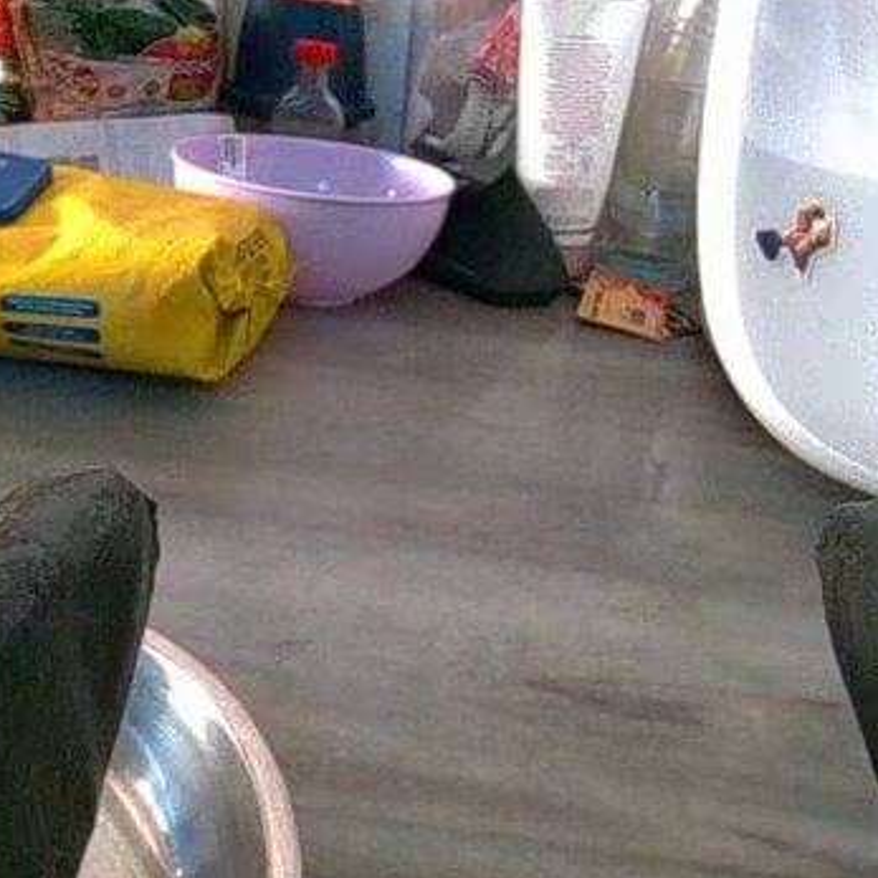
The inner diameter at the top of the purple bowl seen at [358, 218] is 0.132 meters.
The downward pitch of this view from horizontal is 25 degrees.
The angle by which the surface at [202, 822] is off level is 54 degrees.
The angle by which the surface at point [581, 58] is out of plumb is 6 degrees.
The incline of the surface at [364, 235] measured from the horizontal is 65 degrees.
